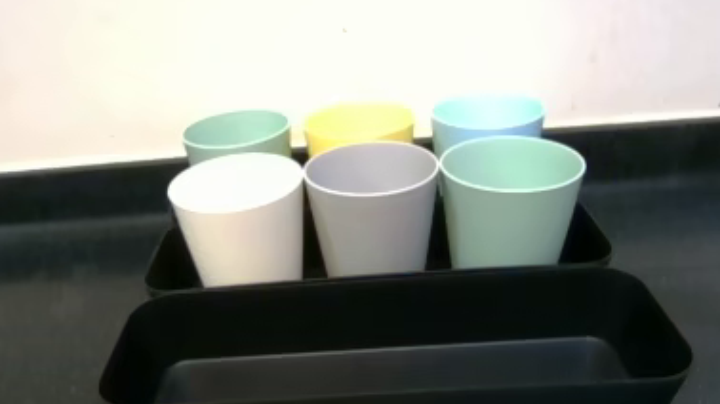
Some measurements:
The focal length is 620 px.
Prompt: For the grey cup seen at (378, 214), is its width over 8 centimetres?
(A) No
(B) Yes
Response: A

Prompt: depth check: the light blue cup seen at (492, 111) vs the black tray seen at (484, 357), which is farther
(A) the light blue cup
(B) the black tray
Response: A

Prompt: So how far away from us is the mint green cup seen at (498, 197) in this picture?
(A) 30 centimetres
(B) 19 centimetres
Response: A

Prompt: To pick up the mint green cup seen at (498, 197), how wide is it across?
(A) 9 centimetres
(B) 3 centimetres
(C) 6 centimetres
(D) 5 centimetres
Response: C

